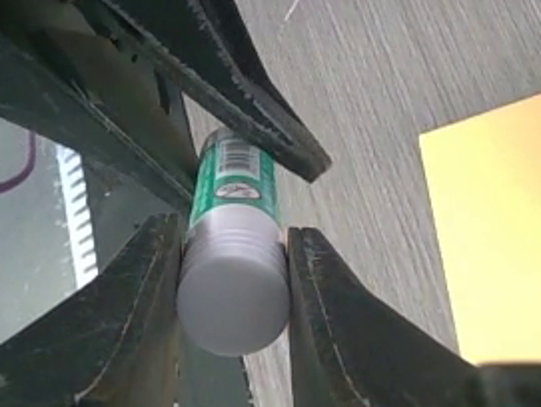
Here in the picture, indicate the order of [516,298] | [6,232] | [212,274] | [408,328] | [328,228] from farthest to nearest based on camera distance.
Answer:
[6,232] → [328,228] → [516,298] → [212,274] → [408,328]

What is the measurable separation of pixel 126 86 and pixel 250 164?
0.157ft

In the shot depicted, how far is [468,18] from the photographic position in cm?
39.4

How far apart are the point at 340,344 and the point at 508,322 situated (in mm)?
293

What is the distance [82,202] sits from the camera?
0.558m

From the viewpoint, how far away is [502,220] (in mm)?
369

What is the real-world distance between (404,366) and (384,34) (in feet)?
1.187

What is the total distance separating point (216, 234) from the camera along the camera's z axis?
13.8 cm

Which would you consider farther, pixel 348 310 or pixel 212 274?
pixel 212 274

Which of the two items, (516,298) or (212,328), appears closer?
(212,328)

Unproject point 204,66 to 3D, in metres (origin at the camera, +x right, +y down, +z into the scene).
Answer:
(-0.015, -0.030, 0.170)

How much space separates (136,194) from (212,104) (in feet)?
1.159

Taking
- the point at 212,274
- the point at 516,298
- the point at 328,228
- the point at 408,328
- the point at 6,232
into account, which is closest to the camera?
the point at 408,328

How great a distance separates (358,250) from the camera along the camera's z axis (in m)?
0.417

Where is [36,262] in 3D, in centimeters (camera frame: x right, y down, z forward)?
(-17.4, 4.3, 58.3)

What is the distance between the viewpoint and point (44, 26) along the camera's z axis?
172 millimetres

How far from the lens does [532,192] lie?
0.362m

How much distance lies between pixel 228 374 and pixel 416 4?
9.16 inches

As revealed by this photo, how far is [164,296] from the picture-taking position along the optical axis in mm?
114

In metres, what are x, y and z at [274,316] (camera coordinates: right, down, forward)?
(0.001, 0.019, 0.134)

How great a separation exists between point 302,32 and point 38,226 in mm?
261

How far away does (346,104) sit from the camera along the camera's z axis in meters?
0.433

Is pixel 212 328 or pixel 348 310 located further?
pixel 212 328
